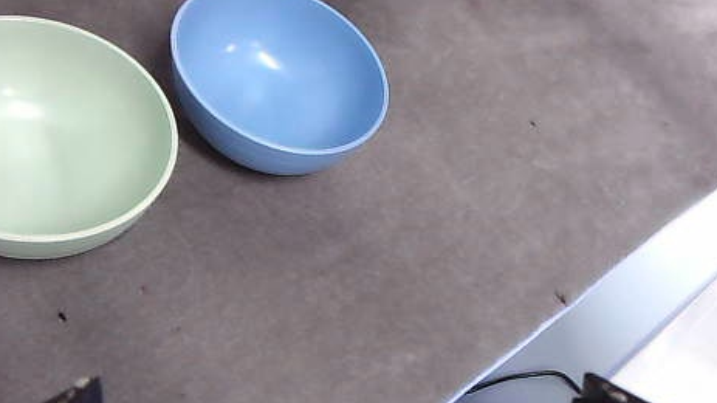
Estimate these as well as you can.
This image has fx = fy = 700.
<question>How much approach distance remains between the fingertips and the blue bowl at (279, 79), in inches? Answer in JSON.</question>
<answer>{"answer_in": 14.9}</answer>
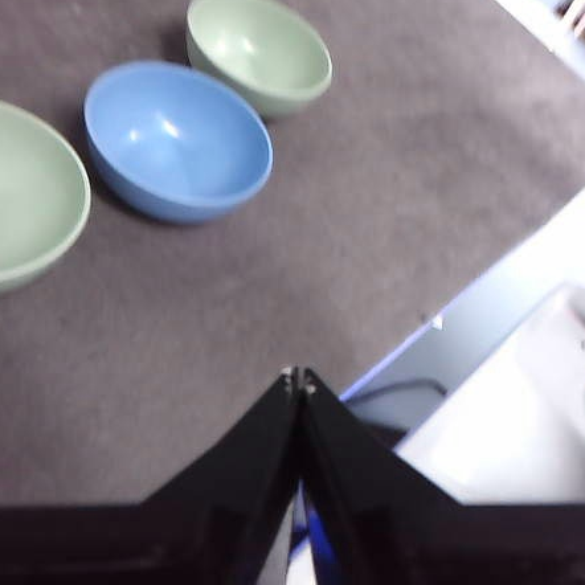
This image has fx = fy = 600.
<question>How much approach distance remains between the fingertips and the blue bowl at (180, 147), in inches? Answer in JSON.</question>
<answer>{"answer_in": 14.8}</answer>
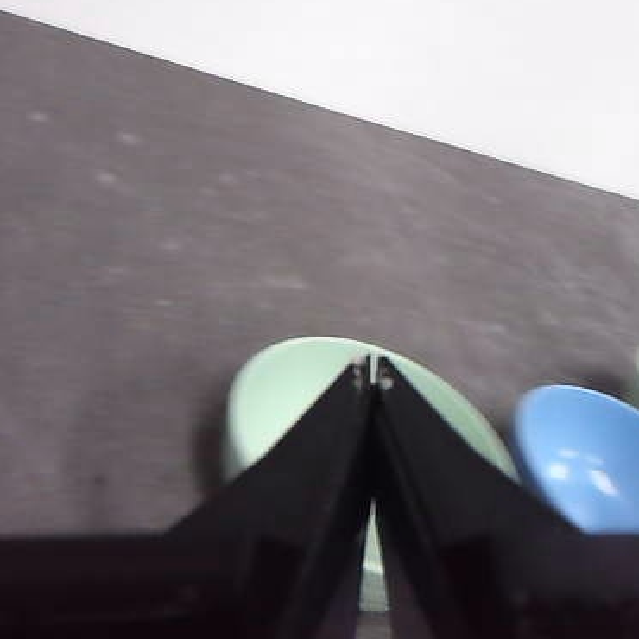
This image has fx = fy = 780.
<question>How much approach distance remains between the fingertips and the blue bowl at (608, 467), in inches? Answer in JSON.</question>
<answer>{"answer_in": 11.0}</answer>
